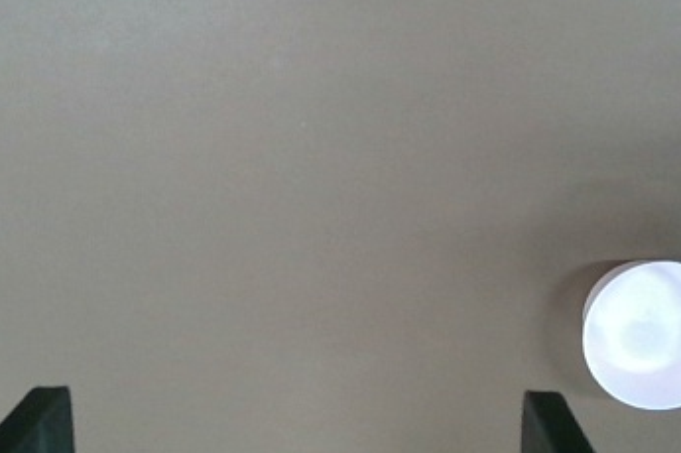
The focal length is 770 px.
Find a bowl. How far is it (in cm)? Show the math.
Location: (662, 335)
Opposite edges: (661, 260), (661, 410)
Size in the image = 410 - 260 = 150 px
True size ≈ 12.1 cm
Distance = focal length × true size / size in the image = 770 × 12.1 / 150 = 62.1 cm
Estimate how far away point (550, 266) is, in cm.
62.2
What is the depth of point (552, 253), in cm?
62.0
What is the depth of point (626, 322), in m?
0.618
